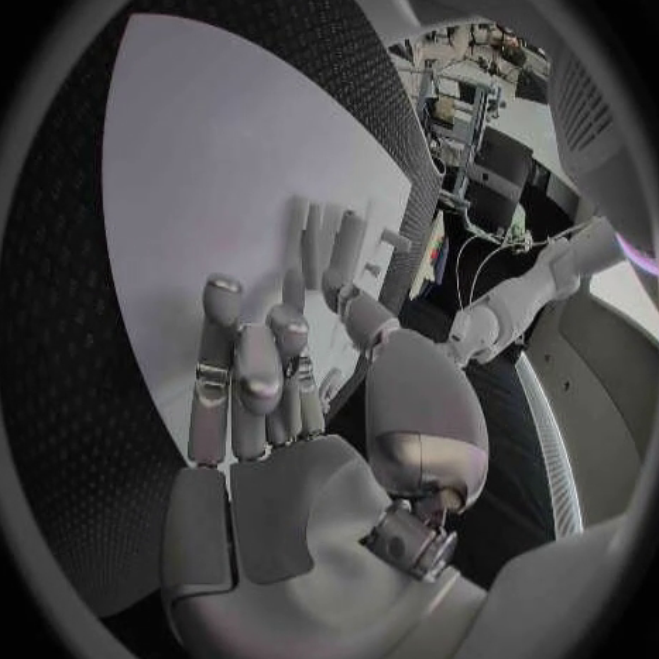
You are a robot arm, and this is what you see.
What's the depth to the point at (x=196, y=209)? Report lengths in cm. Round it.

about 7 centimeters

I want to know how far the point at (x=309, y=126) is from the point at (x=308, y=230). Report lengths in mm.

about 61 millimeters

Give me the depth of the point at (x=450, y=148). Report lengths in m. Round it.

about 1.22 meters

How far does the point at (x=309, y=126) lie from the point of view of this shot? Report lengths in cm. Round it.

about 10 centimeters

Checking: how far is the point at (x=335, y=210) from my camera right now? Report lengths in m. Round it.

about 0.16 meters

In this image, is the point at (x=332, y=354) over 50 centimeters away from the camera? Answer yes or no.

no

